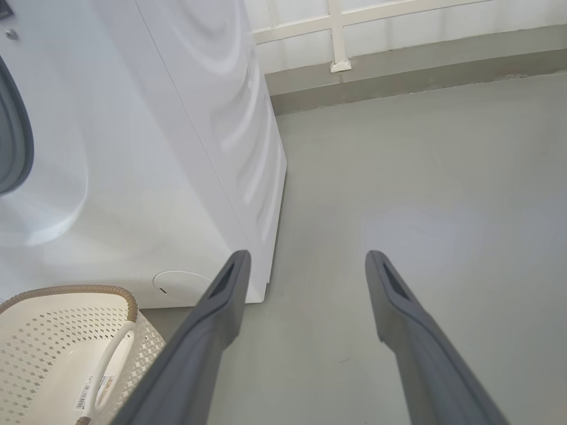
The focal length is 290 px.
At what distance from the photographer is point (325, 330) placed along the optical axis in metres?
0.417

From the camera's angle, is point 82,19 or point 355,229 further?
point 355,229

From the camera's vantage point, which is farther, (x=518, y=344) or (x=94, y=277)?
(x=94, y=277)

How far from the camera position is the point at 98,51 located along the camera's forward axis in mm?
211

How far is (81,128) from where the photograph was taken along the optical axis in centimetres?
26.0

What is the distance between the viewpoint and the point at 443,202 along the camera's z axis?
0.538 metres

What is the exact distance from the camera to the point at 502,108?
0.715 m

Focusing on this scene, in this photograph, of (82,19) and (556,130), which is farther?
(556,130)

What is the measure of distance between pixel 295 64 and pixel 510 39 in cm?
69.6

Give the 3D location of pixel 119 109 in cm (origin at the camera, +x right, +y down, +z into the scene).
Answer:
(-13.5, -8.5, 24.2)

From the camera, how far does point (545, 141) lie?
0.586 metres

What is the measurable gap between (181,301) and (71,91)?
335 millimetres

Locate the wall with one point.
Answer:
[452, 24]

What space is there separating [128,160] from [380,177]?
20.02 inches

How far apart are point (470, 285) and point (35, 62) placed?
1.818 feet

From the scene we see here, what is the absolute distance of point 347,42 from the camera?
988 millimetres

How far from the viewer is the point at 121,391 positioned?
32.8 centimetres

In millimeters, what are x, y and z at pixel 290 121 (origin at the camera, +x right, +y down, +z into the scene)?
(24, -292, 938)
